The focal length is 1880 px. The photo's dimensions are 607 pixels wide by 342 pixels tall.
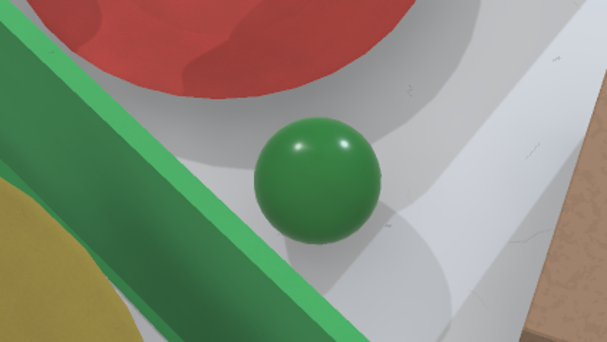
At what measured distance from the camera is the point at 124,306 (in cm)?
51.2

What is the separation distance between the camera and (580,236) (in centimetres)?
57.5

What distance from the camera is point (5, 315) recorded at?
520mm

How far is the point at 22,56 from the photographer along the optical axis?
0.549 m
